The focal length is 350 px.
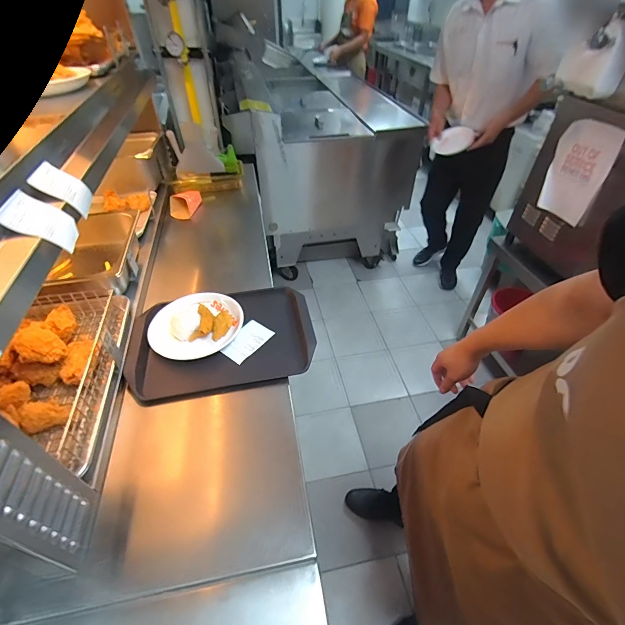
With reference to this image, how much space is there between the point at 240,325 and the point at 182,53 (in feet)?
3.718

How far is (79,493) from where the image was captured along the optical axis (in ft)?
1.756

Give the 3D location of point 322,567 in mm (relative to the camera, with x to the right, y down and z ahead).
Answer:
(35, 868, 1174)

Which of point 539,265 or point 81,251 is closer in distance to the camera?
point 81,251

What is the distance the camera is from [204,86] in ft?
4.671

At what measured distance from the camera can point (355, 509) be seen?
1.317 meters

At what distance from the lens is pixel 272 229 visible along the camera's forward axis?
205.5 cm

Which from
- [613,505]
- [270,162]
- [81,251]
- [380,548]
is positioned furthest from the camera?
[270,162]

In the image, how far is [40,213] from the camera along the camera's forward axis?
504 mm

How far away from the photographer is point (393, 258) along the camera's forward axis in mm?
2519

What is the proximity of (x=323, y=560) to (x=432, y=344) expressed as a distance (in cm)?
119.5

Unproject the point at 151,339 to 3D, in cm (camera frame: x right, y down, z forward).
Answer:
(-36.9, 6.2, 79.4)

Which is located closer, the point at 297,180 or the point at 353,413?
the point at 353,413

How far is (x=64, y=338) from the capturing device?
2.431 ft

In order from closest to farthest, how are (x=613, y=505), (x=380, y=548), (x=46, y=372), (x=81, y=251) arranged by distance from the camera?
(x=613, y=505), (x=46, y=372), (x=81, y=251), (x=380, y=548)

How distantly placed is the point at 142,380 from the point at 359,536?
99.4 cm

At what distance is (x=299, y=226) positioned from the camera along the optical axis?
2072mm

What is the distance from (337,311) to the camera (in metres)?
2.089

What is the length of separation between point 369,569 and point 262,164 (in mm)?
1802

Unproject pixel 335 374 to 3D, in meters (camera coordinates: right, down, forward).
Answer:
(0.118, 0.313, 1.739)

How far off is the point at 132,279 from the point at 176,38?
0.928m

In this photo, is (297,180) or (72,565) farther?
(297,180)

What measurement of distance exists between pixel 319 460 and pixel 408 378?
65.2 centimetres
